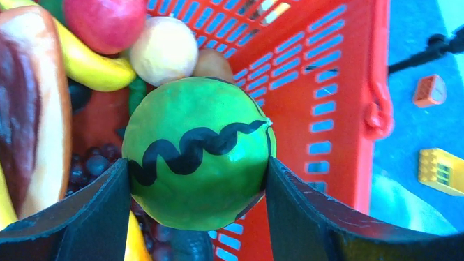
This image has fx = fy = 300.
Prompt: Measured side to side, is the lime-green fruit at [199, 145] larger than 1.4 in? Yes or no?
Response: yes

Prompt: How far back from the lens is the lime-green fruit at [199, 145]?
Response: ~12.2 cm

